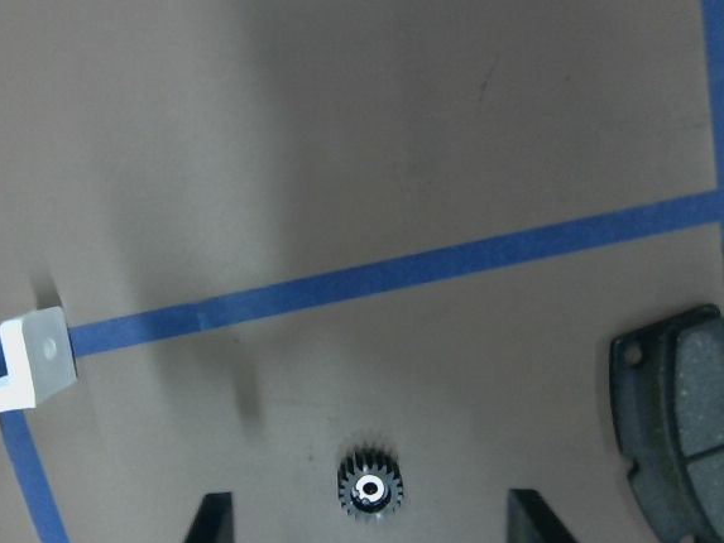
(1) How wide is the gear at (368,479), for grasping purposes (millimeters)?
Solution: Looks like 22 mm.
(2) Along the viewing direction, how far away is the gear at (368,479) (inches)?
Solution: Roughly 7.6 in from the viewpoint.
